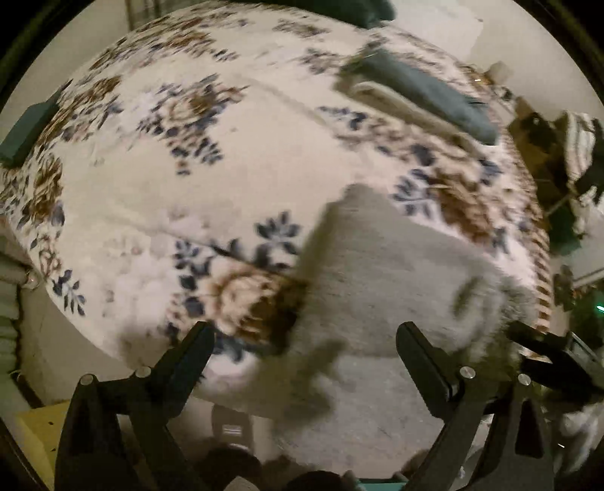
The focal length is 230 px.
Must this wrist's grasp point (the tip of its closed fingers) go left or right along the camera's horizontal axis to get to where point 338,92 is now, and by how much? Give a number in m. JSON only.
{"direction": "right", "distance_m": 0.064}

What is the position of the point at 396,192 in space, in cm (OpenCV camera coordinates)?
(13.2, -9.1, 30.4)

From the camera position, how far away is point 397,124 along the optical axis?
1.135ft

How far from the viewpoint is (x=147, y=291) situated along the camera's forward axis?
232mm

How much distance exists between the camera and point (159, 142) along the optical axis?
0.892 feet

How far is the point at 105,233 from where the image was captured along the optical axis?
0.233m

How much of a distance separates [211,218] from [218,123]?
15.9 cm

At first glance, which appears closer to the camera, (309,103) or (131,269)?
(131,269)

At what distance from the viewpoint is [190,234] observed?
25.6 centimetres

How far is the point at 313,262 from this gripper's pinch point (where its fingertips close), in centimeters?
14.1

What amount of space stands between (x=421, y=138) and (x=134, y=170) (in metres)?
0.481

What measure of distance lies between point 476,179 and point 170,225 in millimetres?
525

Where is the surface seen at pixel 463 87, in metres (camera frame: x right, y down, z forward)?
(0.586, -0.615, 0.523)

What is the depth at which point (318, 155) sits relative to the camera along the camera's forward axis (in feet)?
0.985

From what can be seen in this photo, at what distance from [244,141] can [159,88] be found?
0.283m

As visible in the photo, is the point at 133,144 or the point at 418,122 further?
the point at 418,122

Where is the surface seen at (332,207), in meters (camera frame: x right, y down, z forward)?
(0.036, -0.060, 0.284)

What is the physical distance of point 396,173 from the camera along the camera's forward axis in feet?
1.029

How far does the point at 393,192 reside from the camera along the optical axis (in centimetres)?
30.3

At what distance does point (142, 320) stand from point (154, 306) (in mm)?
26

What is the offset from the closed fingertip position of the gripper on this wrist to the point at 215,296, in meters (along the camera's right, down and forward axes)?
(-0.100, 0.012, 0.116)

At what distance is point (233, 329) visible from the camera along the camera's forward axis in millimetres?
240

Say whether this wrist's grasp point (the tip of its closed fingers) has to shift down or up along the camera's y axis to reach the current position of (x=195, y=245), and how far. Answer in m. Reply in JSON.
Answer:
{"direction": "up", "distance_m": 0.046}

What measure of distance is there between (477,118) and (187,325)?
59.7 centimetres
